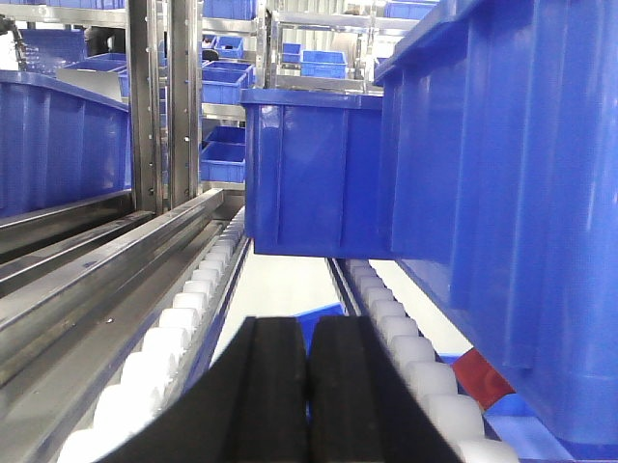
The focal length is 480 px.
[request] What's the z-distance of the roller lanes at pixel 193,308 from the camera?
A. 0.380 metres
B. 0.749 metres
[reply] A.
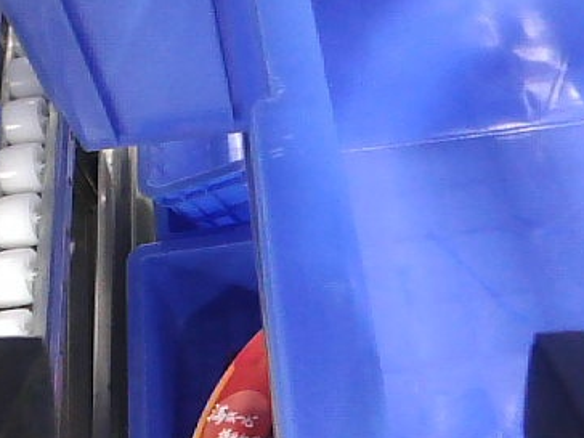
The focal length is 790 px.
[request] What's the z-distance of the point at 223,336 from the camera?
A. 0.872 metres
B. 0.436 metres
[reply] A.
